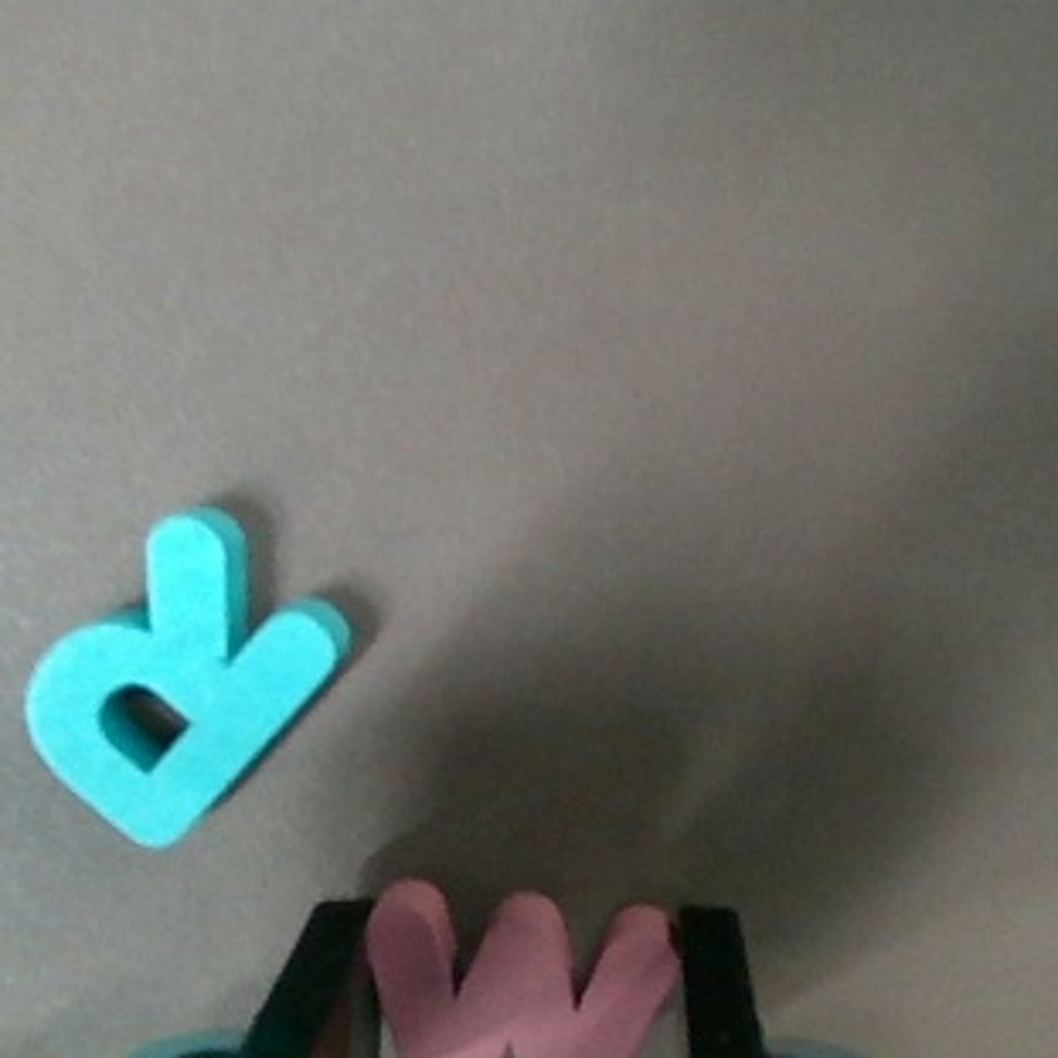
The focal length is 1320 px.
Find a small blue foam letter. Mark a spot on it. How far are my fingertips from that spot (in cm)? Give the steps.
Where the fingertips would meet: at (523, 1019), depth ≈ 16.4 cm
Small blue foam letter: at (182, 651), depth ≈ 14.8 cm
Ahead = object depth - fingertip depth = 14.8 - 16.4 = -1.6 cm
Right of the fingertips ≈ -3.7 cm
Down from the fingertips ≈ -4.8 cm
Distance = sqrt(ahead^2 + right^2 + down^2) = sqrt((-1.6)^2 + (-3.7)^2 + (-4.8)^2) = 6.3 cm
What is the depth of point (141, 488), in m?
0.153
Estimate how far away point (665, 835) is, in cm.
16.1
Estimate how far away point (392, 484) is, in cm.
15.4
